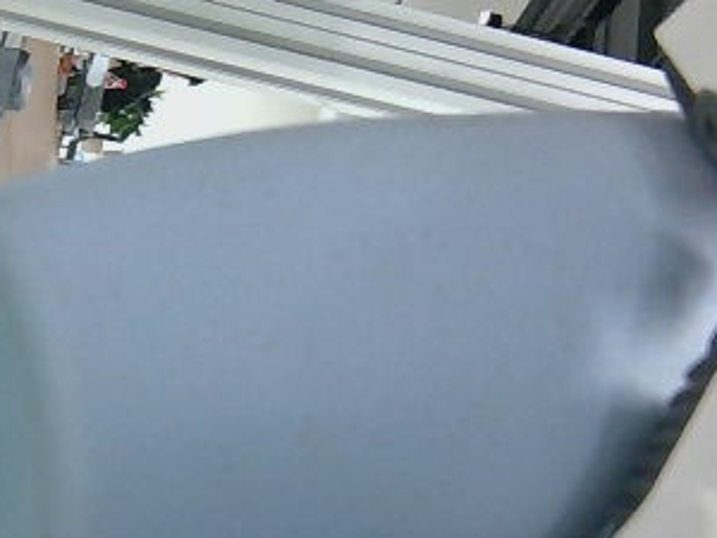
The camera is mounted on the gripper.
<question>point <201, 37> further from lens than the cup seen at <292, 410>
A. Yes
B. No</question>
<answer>A.</answer>
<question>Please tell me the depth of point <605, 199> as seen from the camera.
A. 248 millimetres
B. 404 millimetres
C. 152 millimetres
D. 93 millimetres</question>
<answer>C.</answer>
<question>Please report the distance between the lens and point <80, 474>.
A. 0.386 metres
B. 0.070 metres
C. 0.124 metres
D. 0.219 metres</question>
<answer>C.</answer>
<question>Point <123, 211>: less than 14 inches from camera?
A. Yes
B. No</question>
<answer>A.</answer>
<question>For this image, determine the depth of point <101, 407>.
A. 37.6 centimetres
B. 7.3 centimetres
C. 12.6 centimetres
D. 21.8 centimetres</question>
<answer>C.</answer>
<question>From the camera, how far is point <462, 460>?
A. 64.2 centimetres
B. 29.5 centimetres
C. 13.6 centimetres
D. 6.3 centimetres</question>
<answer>C.</answer>
